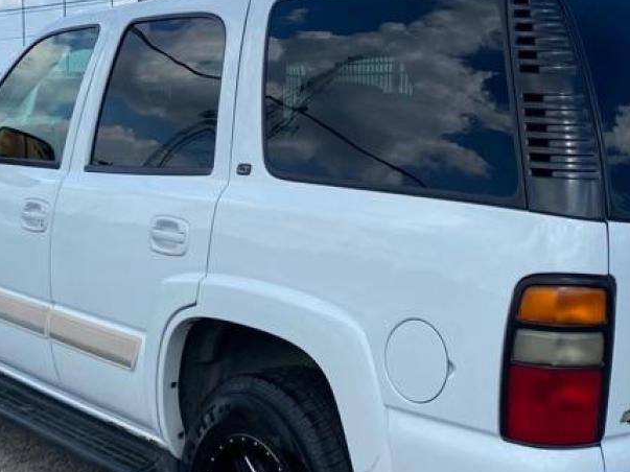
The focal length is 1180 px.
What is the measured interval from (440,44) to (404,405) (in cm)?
91

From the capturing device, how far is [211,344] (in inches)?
142

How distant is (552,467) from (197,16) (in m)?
1.98

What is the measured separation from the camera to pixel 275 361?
346 centimetres

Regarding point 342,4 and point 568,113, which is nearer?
point 568,113

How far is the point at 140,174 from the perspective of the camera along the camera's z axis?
386cm

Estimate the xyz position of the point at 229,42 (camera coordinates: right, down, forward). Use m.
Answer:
(-0.26, -0.59, 3.63)

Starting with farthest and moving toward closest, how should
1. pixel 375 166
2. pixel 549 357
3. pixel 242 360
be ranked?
pixel 242 360, pixel 375 166, pixel 549 357

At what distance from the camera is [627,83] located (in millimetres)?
2780

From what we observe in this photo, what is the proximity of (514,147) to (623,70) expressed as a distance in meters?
0.34

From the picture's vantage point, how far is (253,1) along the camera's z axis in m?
3.60

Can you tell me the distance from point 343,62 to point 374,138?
29 cm

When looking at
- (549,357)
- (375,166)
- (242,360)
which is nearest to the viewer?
(549,357)

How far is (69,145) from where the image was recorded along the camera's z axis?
4.27 m

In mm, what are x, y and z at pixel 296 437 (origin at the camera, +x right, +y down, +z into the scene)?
(-49, 527, 3079)

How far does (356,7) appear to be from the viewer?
3.27 meters

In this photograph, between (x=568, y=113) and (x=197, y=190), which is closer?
(x=568, y=113)

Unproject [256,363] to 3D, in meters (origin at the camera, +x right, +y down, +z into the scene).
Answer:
(-0.18, 0.39, 3.56)

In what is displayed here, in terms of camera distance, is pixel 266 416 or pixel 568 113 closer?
pixel 568 113

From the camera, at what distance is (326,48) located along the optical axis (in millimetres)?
3312

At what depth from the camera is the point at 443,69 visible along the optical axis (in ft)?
9.65

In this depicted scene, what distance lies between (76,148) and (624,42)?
2.11 m

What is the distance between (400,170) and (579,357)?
696 millimetres
